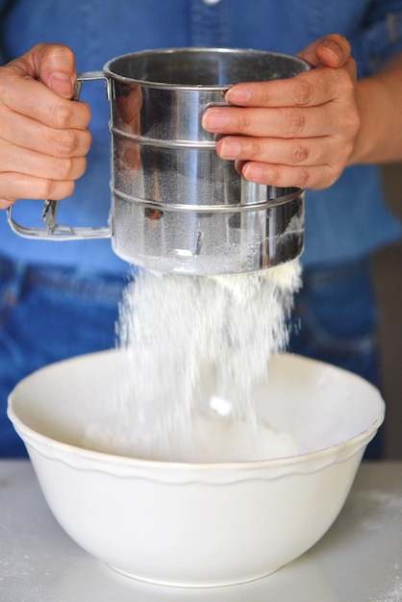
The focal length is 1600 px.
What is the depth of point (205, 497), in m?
0.934
